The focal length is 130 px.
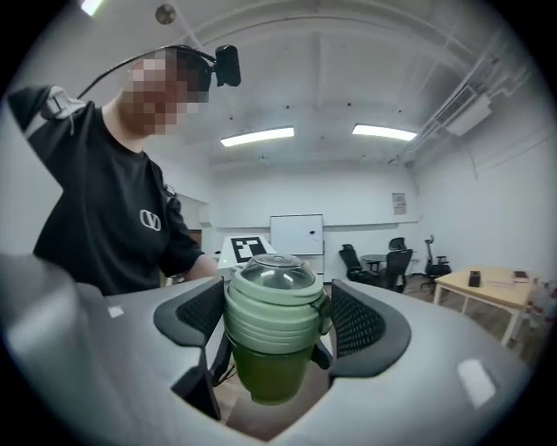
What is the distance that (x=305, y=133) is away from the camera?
2.514 m

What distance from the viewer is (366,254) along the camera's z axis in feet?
9.233

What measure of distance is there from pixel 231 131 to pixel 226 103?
2.243 feet

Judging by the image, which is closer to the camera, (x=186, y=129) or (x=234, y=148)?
(x=186, y=129)

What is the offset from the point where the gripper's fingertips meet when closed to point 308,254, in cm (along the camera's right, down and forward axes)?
(72.0, 80.2, 279.4)

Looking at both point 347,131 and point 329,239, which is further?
point 329,239

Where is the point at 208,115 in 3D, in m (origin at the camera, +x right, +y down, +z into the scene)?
(-1.349, -1.998, 2.007)

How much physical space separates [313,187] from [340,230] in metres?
1.250

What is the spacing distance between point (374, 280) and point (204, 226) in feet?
14.249

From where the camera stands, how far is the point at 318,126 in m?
2.295

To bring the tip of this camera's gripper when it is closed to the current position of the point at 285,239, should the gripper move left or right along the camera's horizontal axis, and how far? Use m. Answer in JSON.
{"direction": "right", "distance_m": 0.184}

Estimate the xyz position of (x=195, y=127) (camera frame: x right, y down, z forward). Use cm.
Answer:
(-177.9, -195.0, 224.1)

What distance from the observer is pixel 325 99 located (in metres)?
1.708

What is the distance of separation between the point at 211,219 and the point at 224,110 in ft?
9.008

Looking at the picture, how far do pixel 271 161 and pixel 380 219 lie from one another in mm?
3200

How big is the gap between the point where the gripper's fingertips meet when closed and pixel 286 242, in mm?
2958

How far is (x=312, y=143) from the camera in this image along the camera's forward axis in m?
2.774

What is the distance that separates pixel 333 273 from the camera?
2.933 metres

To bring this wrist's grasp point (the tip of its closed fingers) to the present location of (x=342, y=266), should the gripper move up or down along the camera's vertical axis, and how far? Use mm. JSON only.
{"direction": "down", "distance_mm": 1158}

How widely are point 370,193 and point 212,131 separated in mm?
4018

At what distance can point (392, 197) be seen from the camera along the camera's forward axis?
2.757 metres

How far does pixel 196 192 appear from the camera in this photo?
303.6cm

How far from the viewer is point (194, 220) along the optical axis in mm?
3313

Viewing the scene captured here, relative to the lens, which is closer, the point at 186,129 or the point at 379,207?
the point at 186,129

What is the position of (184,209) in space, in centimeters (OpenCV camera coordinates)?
(-237.6, -20.5, 296.5)
